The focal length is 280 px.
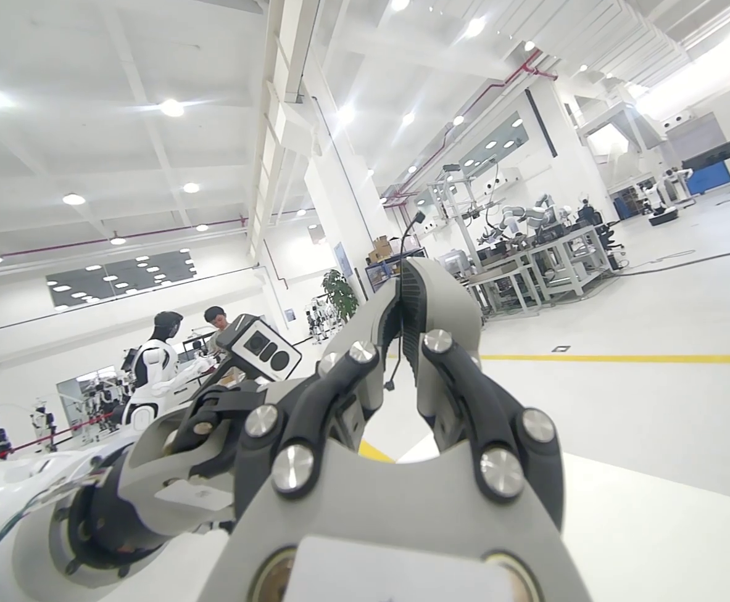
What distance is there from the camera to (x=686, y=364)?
140.1 cm

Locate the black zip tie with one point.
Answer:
(419,218)

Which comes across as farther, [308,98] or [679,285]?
[308,98]

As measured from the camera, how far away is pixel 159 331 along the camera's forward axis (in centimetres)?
263.6

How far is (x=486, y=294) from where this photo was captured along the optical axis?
4451mm

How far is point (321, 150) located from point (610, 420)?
653.0 cm

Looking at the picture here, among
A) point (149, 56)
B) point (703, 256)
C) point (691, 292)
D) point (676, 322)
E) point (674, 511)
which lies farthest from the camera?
point (149, 56)

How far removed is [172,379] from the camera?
99.62 inches

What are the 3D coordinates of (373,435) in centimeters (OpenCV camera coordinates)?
(9.1, 103.7, 225.9)

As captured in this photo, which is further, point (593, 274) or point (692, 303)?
point (593, 274)

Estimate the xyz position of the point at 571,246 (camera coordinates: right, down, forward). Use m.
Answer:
(3.182, -0.840, 3.778)

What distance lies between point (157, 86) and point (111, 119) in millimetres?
1215

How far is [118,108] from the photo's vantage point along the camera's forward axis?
613.6cm

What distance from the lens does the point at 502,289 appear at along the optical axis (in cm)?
434.4

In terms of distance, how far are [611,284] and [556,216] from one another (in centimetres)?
113.9

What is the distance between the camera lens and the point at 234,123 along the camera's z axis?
7.090m

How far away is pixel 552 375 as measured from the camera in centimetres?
191.8

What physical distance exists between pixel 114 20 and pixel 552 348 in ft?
27.396
